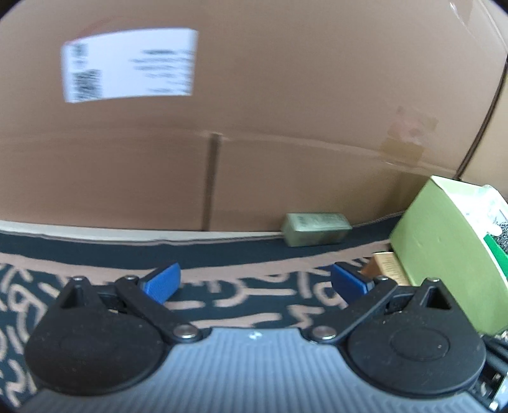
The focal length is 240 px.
In this photo, the way the white shipping label must go, left or right, to reach the lime-green box at x=444, y=254 is right.
In image terms, the vertical direction the olive-green box at x=317, y=229 must move to reach the white shipping label is up.
the depth move for the lime-green box at x=444, y=254 to reach the white shipping label, relative to the camera, is closer
For the lime-green box at x=444, y=254 versus the white shipping label in the camera frame, the vertical direction is down.
If the robot picked up the olive-green box at x=317, y=229, it would carry it to the white shipping label by moving it to the left in the frame.
Pushing the olive-green box at x=317, y=229 to the white shipping label moves it, in depth from the camera, closer
